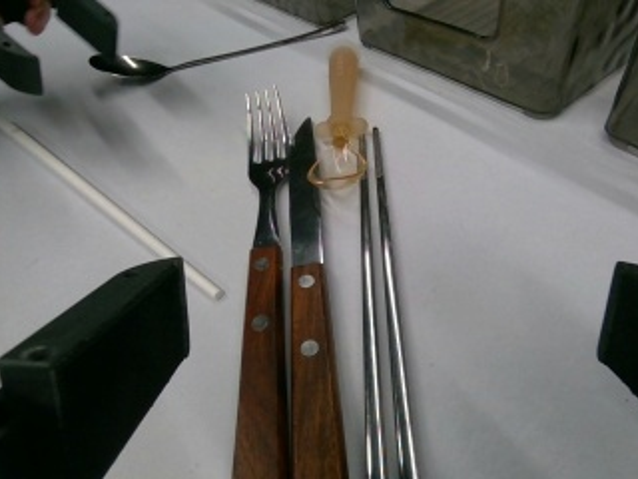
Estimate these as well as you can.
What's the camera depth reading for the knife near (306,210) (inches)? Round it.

7 inches

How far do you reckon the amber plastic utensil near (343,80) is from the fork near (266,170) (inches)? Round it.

3 inches

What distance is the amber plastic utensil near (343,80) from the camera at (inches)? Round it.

9 inches

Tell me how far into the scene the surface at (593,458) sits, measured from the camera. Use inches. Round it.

4 inches

